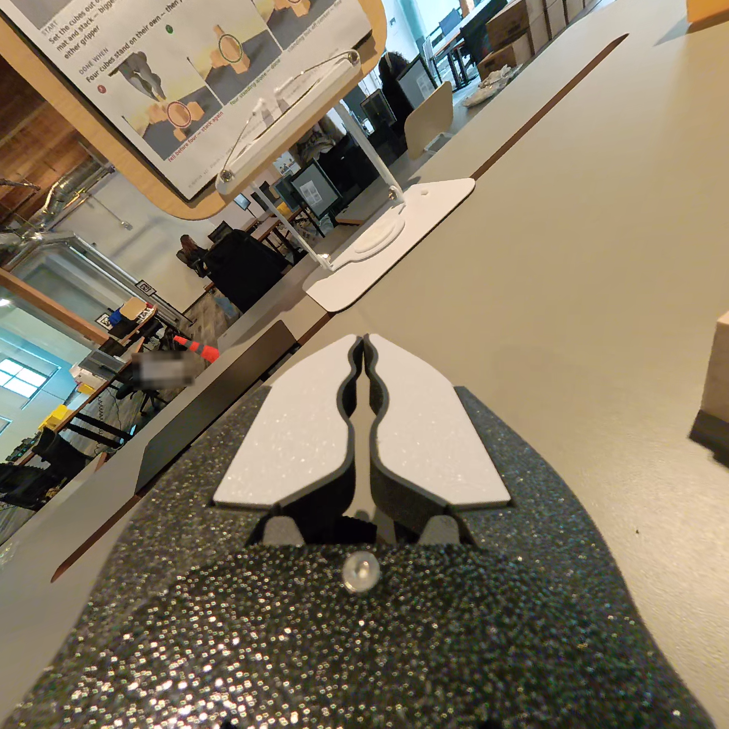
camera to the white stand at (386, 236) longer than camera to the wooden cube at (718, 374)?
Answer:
Yep
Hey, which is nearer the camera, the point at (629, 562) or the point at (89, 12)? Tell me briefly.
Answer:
The point at (629, 562), by the look of it.
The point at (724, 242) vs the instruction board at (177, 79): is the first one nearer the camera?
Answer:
Yep
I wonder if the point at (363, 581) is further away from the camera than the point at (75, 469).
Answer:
Nope
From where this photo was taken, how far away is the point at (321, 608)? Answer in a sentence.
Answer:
I'd estimate 4.6 centimeters.
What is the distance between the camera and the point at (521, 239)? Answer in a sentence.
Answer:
It's 24.2 centimeters away.
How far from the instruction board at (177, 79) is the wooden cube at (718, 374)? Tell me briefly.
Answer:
Looks like 46.5 centimeters.
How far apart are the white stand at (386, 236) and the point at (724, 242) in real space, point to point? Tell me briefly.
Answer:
Roughly 28.6 centimeters.
